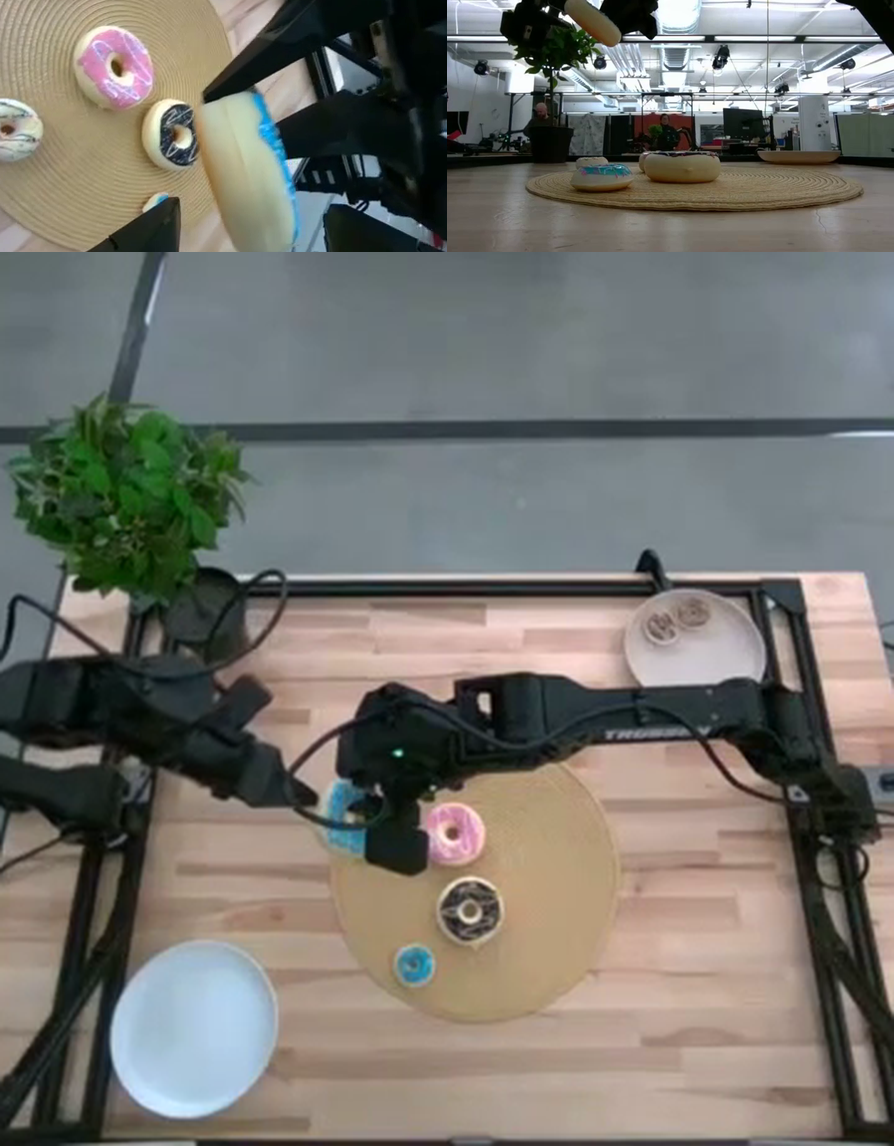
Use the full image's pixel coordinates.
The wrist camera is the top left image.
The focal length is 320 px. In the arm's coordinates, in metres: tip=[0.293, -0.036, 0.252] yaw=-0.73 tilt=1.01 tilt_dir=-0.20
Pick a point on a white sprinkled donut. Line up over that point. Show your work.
White sprinkled donut: at (6, 129)
Spot straight below the gripper: (242, 213)
Gap right in the picture ~ 0.002 m
Gap up in the picture ~ 0.054 m
Picture right, in the arm's axes = (cos(yaw), sin(yaw)) = (cos(-0.73), sin(-0.73)) = (0.745, -0.667)
Picture up, in the arm's axes = (-sin(yaw), cos(yaw)) = (0.667, 0.745)
Move = gap right * picture right + gap up * picture up = 0.002 * (0.745, -0.667) + 0.054 * (0.667, 0.745) = (0.038, 0.039) m
Goal = tip + move = (0.293, -0.036) + (0.038, 0.039) = (0.331, 0.003) m
Length of the move = sqrt(0.038**2 + 0.039**2) = 0.054 m
Lined up already (within 0.02 m)? 0.054 >= 0.02, so no
